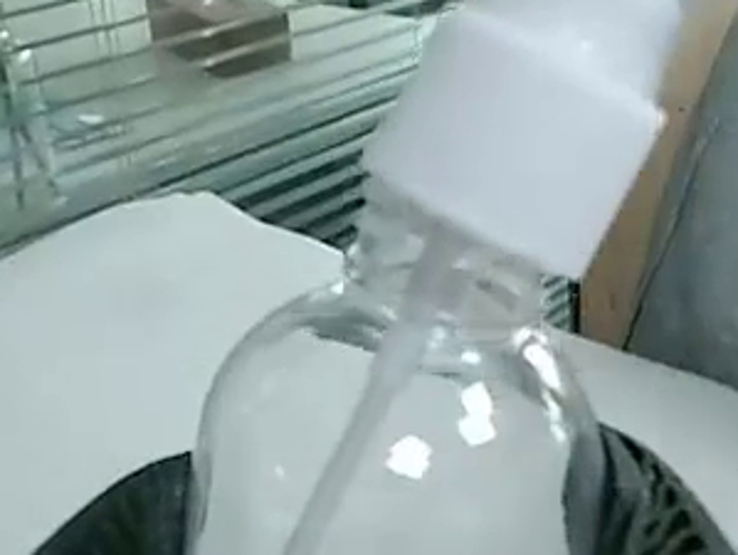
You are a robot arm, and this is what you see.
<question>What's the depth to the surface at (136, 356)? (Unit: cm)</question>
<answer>Maybe 58.3 cm.</answer>
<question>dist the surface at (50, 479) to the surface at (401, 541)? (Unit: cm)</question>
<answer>The distance is about 42.3 cm.</answer>
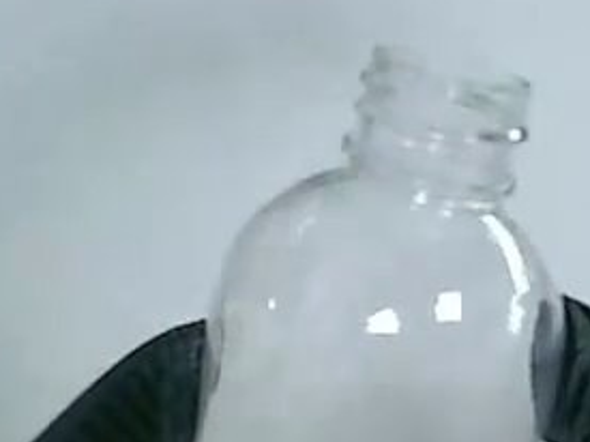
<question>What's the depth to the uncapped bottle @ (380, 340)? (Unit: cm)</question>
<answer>Maybe 11.7 cm.</answer>
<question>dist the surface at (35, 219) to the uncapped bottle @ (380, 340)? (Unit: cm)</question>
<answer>The distance is about 24.9 cm.</answer>
